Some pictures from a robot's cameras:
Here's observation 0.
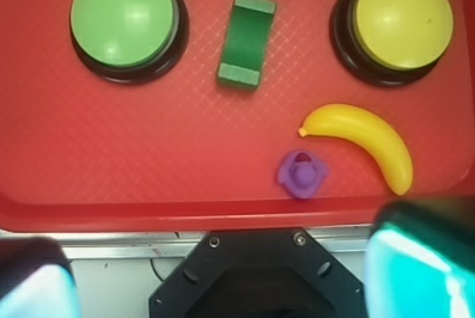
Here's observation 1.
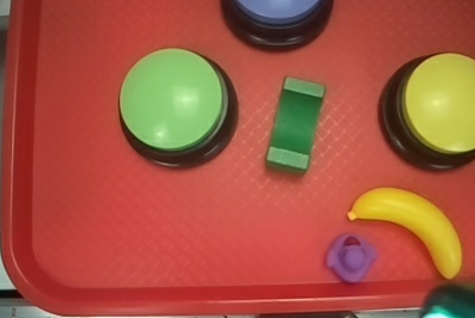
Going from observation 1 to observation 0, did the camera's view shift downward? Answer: yes
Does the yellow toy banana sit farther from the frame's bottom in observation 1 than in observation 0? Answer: no
